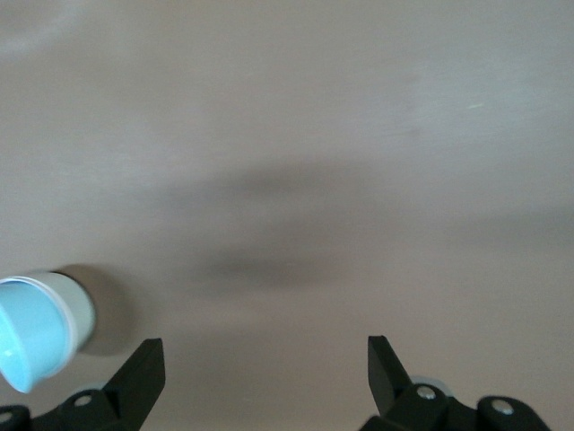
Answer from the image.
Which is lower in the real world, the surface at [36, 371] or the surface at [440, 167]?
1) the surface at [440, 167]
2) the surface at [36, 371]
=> 1)
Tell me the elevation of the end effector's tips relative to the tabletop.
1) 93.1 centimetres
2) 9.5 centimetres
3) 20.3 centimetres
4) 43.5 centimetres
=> 3)
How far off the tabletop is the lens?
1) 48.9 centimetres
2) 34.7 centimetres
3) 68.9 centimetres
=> 2)
